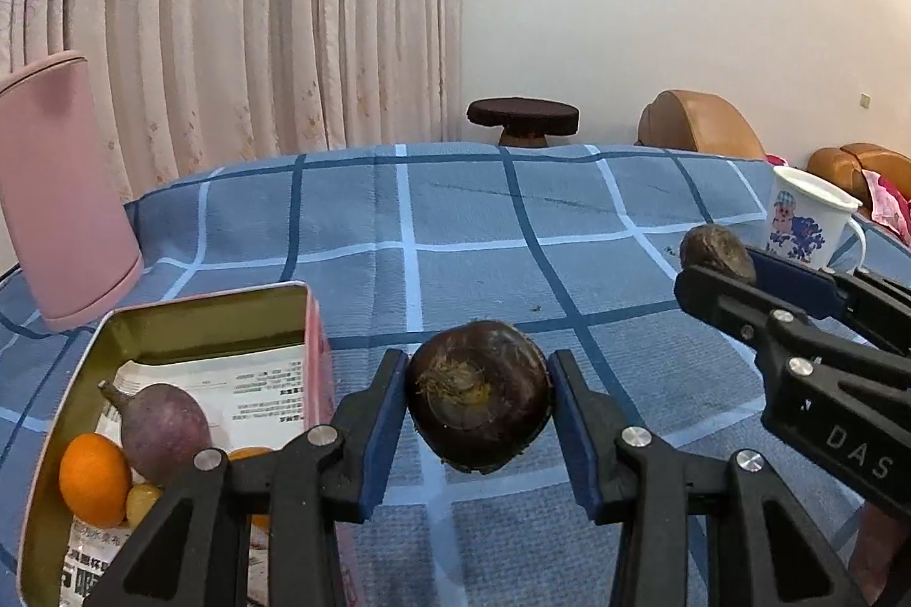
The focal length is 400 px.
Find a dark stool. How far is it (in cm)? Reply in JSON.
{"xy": [526, 120], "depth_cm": 195.7}
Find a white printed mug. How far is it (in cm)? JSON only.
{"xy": [810, 211], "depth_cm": 25.3}
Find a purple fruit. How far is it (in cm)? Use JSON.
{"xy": [164, 429], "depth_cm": 11.6}
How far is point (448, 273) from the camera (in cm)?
29.5
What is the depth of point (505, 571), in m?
0.118
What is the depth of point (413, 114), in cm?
203.7
